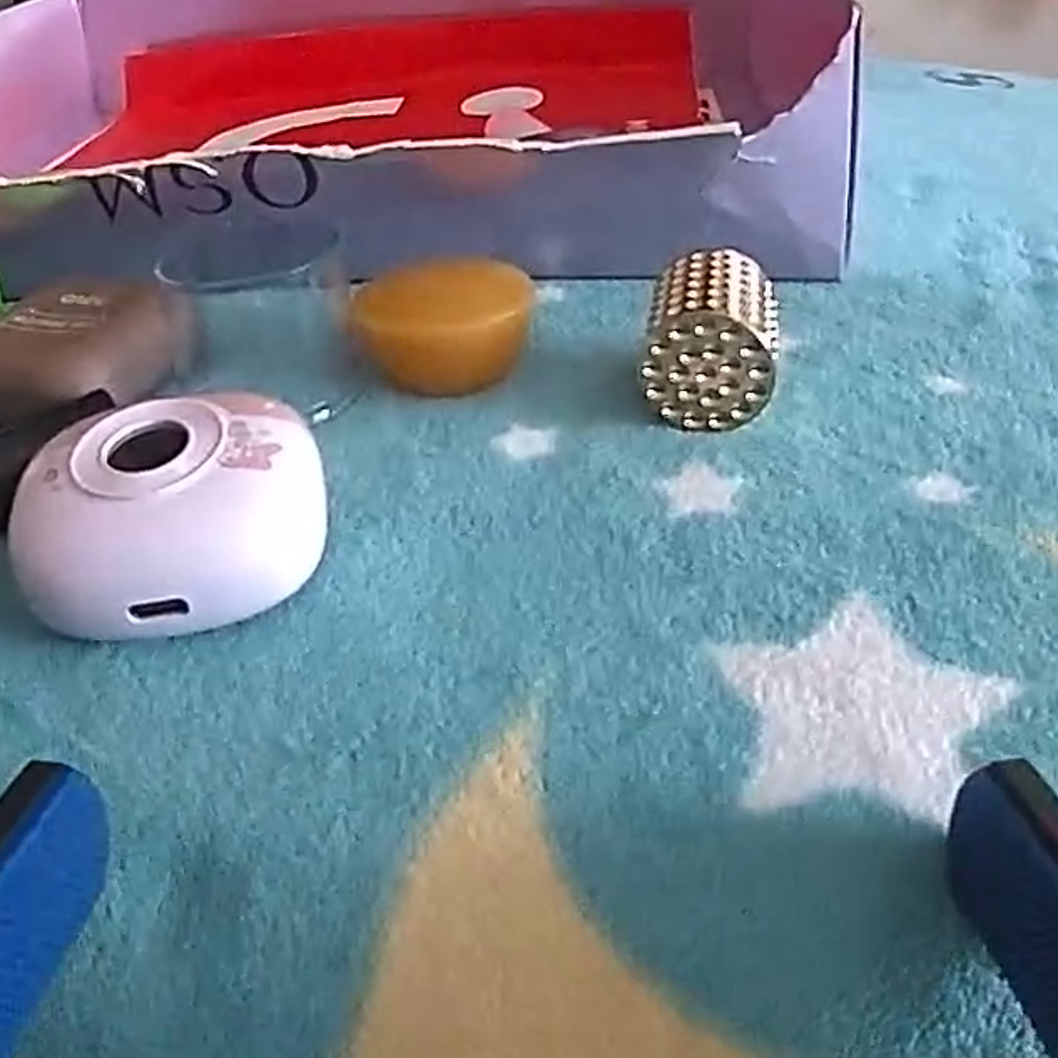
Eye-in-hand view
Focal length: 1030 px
**Question:** Should a rope on the gold studded cylinder at <712, 336> be pulled rightwards to centre it in the frame? Format: JSON
**Answer:** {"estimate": "no"}

**Question:** If x runs from the photo's left edge rightward, is the orange puck's x minus the gold studded cylinder at <712, 336>'s x negative? Format: JSON
**Answer:** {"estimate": "yes"}

